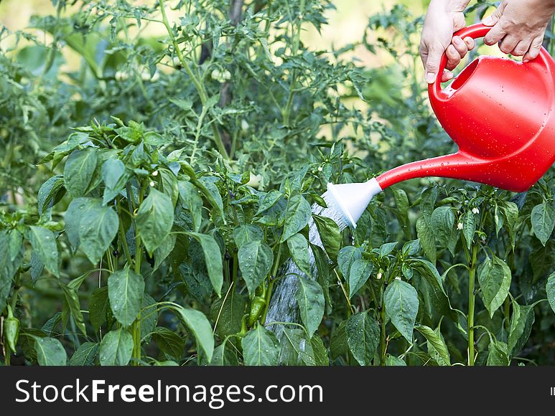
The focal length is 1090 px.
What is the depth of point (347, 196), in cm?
190.7
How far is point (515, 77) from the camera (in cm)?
190.7
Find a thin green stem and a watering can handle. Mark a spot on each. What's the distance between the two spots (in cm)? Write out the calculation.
Thin green stem: pixel (192, 78), depth ≈ 225.1 cm
Watering can handle: pixel (462, 34), depth ≈ 192.0 cm
Difference in the image plane ≈ 51.6 cm
Depth difference = 225.1 - 192.0 = 33.1 cm
Straight-line distance = √(difference in the image plane² + depth difference²) = √(51.6² + 33.1²) = 61.3 cm
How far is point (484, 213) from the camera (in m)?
2.001
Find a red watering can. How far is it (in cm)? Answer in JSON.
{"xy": [490, 127], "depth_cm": 190.1}
